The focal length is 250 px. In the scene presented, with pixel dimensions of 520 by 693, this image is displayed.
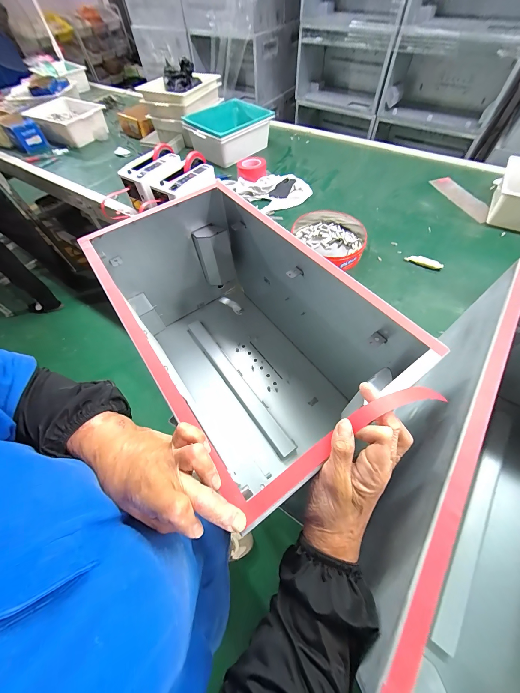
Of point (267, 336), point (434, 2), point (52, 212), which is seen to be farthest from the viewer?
point (52, 212)

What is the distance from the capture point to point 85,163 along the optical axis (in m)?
1.24

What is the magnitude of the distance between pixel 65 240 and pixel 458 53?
2613 millimetres

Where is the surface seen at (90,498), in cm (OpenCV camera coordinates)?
(-15.3, 13.7, 22.5)

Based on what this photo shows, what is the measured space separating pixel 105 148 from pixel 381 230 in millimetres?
1386

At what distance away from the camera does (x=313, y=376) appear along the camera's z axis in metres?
0.62

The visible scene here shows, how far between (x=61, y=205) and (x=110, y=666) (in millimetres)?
2654

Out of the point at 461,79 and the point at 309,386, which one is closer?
the point at 309,386

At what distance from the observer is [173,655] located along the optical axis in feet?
0.58

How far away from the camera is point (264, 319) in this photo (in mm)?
730

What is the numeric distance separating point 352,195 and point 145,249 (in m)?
0.87

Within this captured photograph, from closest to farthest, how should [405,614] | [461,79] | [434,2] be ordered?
[405,614] < [434,2] < [461,79]

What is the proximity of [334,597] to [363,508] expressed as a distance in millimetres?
72

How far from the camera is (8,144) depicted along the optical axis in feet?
4.29

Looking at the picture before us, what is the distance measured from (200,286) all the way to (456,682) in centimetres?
86.9

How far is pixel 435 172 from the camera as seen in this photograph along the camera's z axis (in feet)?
3.42

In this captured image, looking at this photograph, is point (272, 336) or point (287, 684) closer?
point (287, 684)

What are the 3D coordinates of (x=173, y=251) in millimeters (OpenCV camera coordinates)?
(-208, -229, 597)

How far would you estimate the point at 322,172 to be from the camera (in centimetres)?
113.1

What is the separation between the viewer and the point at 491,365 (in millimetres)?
283

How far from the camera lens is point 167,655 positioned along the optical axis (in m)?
0.17

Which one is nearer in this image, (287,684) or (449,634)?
(287,684)

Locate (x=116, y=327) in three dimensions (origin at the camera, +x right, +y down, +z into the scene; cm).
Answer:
(-98.5, -13.4, 170.6)
